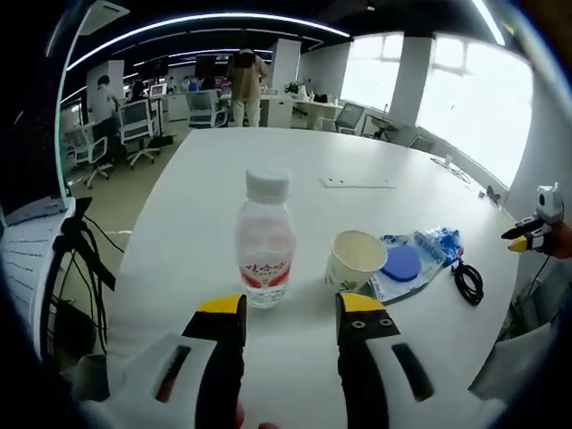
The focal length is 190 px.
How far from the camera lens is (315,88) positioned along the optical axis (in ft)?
15.613

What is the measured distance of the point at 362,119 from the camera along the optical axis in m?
2.830

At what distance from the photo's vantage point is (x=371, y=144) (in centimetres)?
98.0

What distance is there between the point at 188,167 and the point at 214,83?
98.86 inches

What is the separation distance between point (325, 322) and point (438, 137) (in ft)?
9.659

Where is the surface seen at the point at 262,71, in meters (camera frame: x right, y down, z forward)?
(-0.392, -1.876, 1.977)

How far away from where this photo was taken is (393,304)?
9.21 inches

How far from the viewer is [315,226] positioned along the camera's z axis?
1.160 feet

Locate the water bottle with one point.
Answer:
(265, 238)

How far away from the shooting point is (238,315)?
0.085 m

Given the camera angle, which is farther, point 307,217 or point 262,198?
point 307,217

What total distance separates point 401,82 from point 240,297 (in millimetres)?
3519

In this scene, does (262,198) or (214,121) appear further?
(214,121)

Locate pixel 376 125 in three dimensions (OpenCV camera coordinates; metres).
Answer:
(1.394, -1.432, 2.632)

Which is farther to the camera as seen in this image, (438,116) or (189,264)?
(438,116)

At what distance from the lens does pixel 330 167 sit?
589mm

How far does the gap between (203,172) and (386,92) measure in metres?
3.636

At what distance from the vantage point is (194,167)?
0.480 metres

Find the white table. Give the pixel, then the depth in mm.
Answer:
(206, 179), 437 mm
